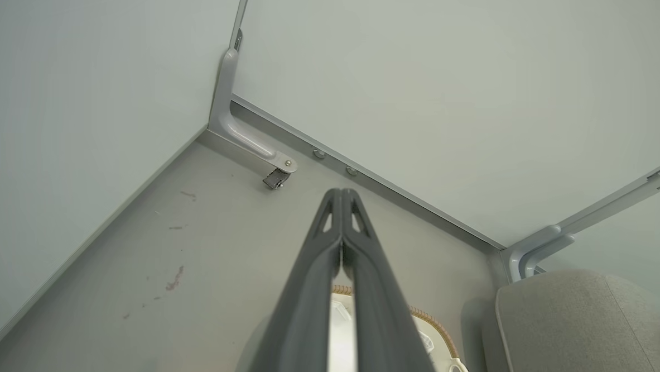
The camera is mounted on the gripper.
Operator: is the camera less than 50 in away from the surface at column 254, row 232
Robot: Yes.
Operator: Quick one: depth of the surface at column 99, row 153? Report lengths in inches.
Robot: 11.6 in.
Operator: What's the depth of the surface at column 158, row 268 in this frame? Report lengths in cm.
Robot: 45.1 cm.
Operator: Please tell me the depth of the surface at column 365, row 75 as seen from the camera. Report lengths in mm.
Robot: 568 mm.
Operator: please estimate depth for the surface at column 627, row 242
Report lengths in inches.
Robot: 28.7 in.
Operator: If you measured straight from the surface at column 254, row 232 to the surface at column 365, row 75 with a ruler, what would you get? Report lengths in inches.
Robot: 15.8 in.
